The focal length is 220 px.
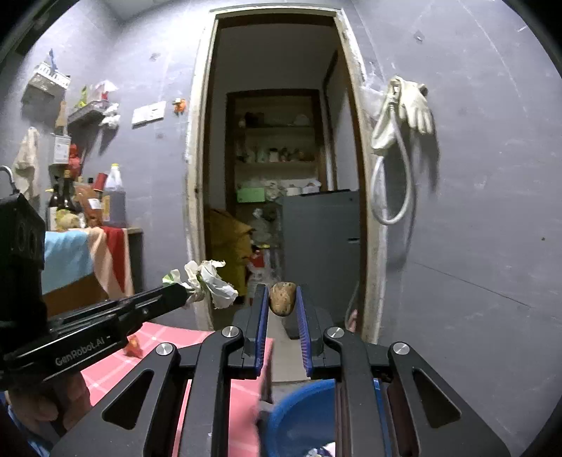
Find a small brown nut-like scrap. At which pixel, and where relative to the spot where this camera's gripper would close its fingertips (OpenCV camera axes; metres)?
(282, 298), offset (0.001, -0.002, -0.015)

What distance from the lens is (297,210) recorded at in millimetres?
1125

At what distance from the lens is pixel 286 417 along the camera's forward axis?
0.966 ft

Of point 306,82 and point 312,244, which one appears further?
point 306,82

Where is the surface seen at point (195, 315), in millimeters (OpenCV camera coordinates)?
(-344, 337, 797)

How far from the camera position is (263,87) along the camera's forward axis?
6.143ft

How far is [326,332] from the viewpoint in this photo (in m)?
0.079

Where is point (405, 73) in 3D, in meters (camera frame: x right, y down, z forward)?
(0.490, -0.619, 0.549)

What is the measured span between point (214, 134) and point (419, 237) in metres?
1.952

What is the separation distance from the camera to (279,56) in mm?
1375

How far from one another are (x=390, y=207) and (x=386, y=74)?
2.026 feet

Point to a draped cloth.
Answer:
(88,246)

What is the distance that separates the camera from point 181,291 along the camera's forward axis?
148mm

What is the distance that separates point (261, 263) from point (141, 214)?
1.082 meters

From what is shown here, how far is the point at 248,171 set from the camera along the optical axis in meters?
2.003

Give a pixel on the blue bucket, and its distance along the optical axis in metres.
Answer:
(302, 415), 0.325 metres

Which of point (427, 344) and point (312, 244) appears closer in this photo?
point (427, 344)

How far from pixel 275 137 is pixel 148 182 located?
1.548m

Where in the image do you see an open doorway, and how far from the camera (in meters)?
[281,176], 2.037 meters

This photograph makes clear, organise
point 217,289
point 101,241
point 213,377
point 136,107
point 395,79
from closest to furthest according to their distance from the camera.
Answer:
point 213,377 → point 217,289 → point 101,241 → point 395,79 → point 136,107

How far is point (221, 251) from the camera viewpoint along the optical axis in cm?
169.4
